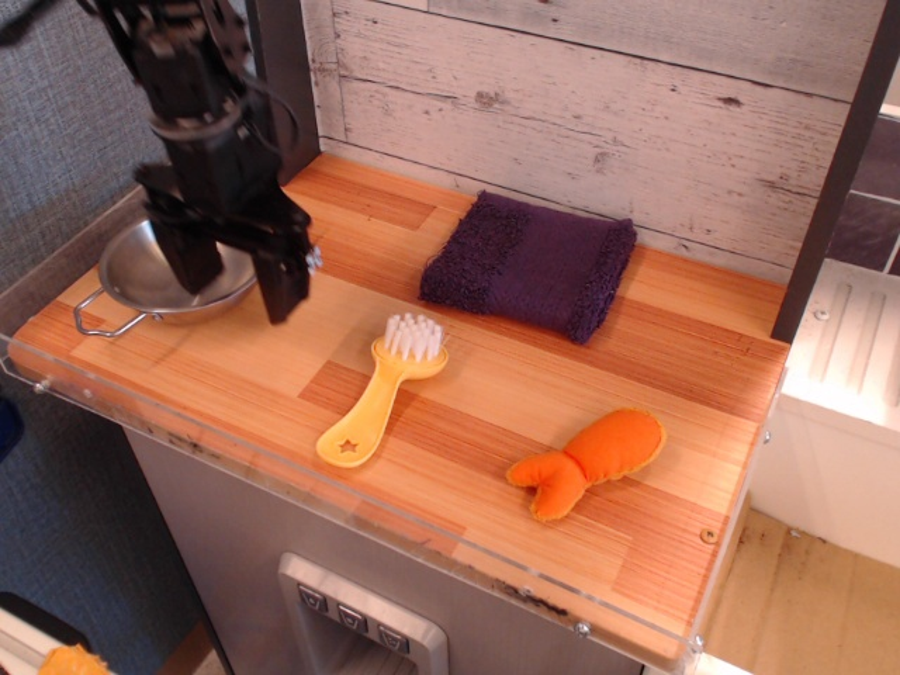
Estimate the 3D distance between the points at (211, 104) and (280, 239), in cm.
6.9
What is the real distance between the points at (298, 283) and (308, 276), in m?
0.009
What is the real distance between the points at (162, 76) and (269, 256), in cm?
9.1
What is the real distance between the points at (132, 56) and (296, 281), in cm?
13.2
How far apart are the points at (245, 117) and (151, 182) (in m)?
0.07
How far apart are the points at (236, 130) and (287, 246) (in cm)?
5.8
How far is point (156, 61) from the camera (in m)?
0.35
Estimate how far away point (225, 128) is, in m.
0.37
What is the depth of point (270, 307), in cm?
43.1
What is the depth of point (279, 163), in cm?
42.4
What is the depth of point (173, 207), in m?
0.43
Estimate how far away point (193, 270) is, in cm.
45.5
